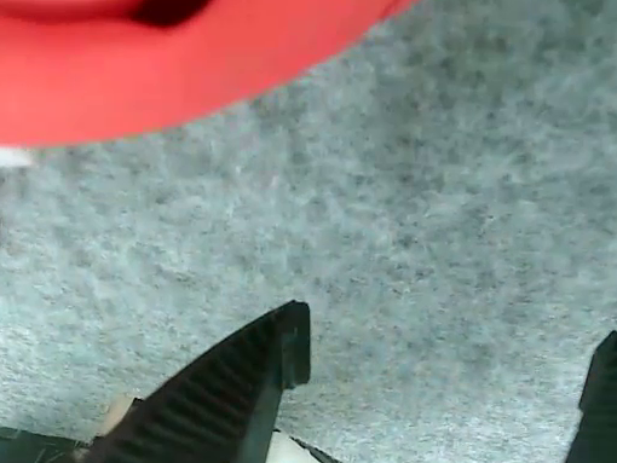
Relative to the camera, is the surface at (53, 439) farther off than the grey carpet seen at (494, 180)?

Yes

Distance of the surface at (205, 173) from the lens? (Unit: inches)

About 5.5 in

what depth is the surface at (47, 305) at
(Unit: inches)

About 7.8 in

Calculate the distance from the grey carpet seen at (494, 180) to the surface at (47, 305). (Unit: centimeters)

About 15.6 cm

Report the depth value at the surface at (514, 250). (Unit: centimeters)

About 13.7 cm

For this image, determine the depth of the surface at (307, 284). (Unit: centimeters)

About 16.2 cm

